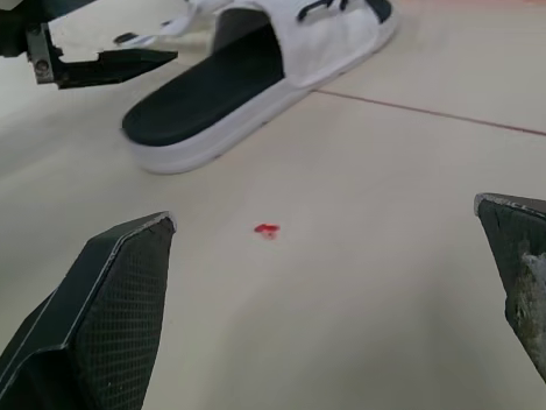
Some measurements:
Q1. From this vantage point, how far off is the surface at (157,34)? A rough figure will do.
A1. 0.43 meters.

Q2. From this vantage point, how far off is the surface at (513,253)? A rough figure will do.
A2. 0.08 meters.

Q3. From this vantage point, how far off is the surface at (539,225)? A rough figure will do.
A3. 0.07 meters.

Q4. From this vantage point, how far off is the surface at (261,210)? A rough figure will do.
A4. 0.23 meters.

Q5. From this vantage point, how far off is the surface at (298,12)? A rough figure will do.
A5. 0.29 meters.

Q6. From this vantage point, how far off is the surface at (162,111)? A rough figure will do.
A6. 0.29 meters.

